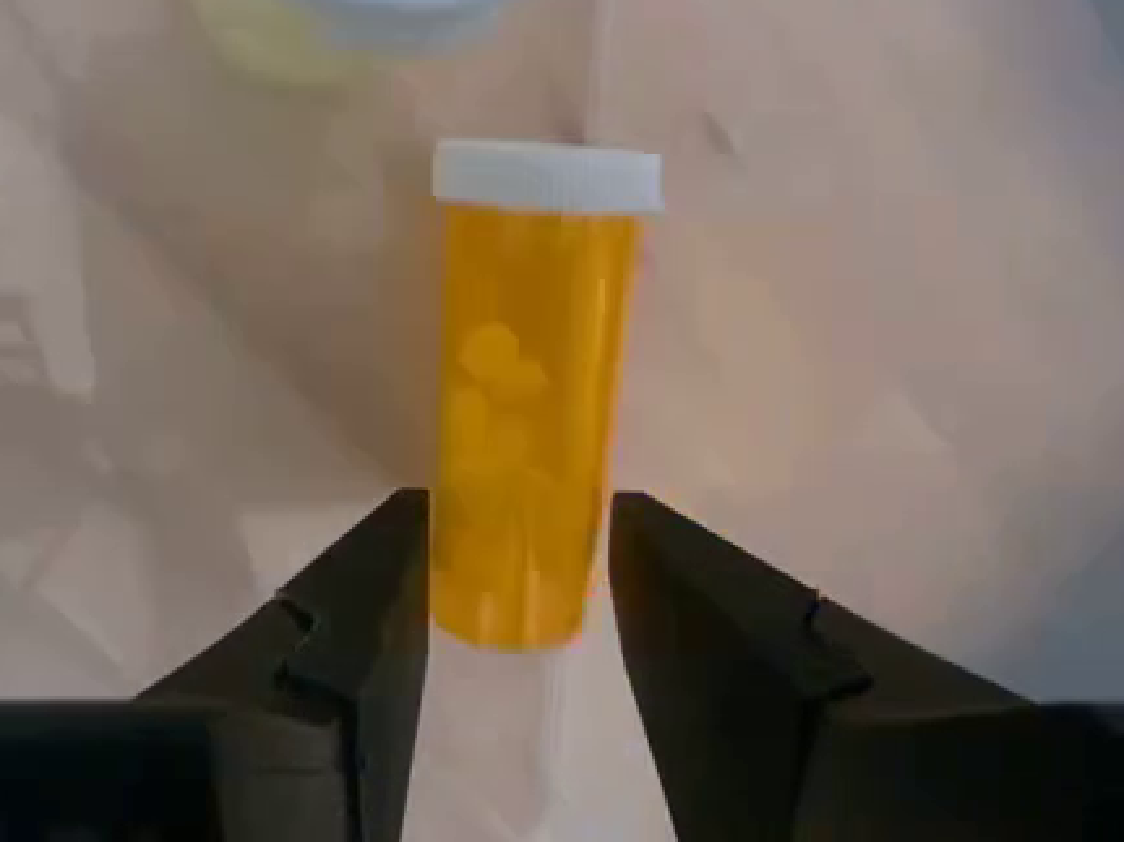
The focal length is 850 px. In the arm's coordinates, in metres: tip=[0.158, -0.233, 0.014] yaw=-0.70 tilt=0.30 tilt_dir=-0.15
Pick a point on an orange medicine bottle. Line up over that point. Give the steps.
Orange medicine bottle: pixel (530, 413)
Where the gripper would land: (532, 519)
Offset right in the picture ≈ -0.004 m
Offset up in the picture ≈ 0.017 m
Picture right, in the arm's axes = (cos(yaw), sin(yaw)) = (cos(-0.70), sin(-0.70)) = (0.765, -0.644)
Picture up, in the arm's axes = (-sin(yaw), cos(yaw)) = (0.644, 0.765)
Move = offset right * picture right + offset up * picture up = -0.004 * (0.765, -0.644) + 0.017 * (0.644, 0.765) = (0.008, 0.016) m
New position = tip + move = (0.158, -0.233) + (0.008, 0.016) = (0.166, -0.217) m
Length of the move = sqrt(0.008^2 + 0.016^2) = 0.018 m
Lined up before the move (within 0.02 m)? 0.018 < 0.02, so yes
